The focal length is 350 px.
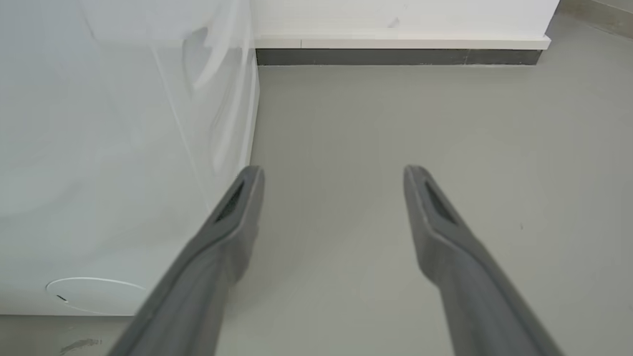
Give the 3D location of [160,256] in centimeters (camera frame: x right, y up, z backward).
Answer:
(-13.7, -6.9, -31.7)

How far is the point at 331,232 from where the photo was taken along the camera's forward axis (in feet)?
1.759

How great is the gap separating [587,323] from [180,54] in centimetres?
56.1

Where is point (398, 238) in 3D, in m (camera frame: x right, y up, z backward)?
(0.122, -0.089, -0.526)

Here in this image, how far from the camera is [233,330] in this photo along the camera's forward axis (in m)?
0.445

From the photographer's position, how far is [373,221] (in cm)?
54.6

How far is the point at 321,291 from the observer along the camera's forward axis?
478 mm

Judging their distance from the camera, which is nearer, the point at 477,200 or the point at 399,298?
the point at 399,298

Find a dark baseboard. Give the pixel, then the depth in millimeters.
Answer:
(400, 56), 815 millimeters

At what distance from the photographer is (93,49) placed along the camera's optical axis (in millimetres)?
163

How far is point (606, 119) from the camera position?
69.9 centimetres

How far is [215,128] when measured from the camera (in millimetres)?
391

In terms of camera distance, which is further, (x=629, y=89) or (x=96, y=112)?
(x=629, y=89)

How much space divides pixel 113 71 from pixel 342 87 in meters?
0.640

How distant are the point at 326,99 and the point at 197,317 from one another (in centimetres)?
71.2

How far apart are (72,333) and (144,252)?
9.24 inches

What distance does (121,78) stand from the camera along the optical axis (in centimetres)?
18.7
